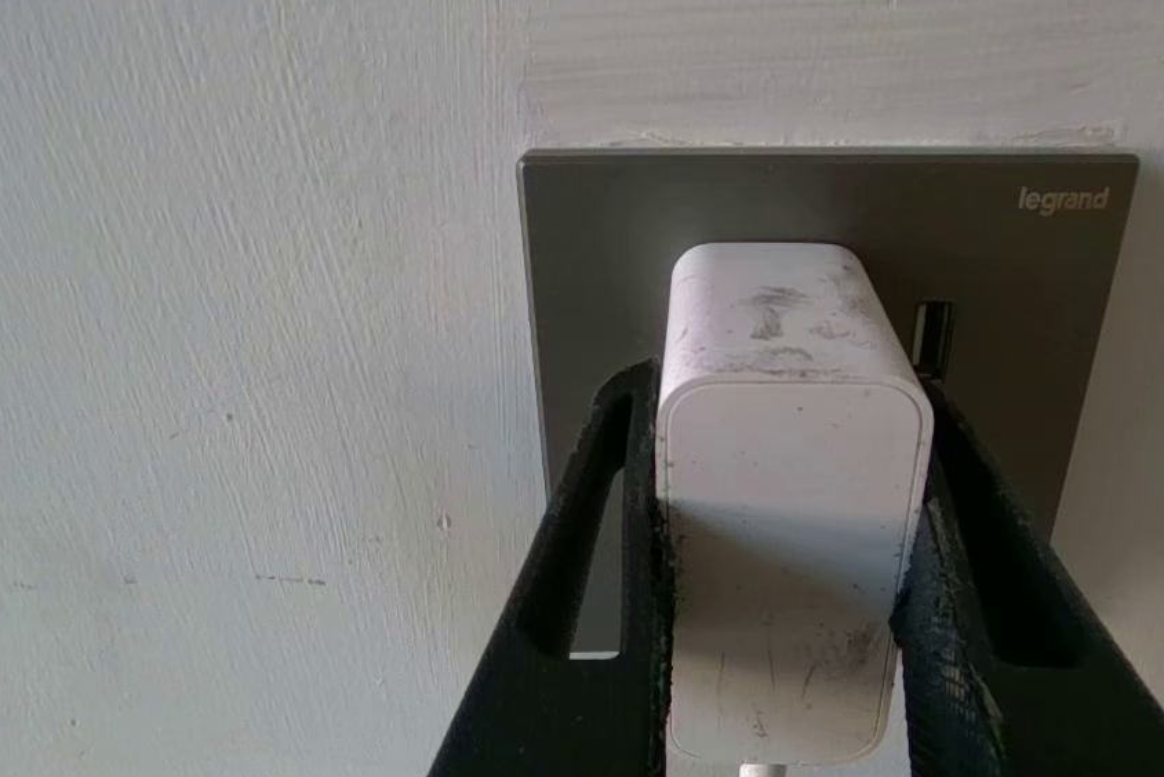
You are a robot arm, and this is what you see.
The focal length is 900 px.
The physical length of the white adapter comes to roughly 2.7 inches.
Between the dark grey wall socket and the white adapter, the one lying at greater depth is the dark grey wall socket.
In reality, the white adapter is 1.1 inches wide.
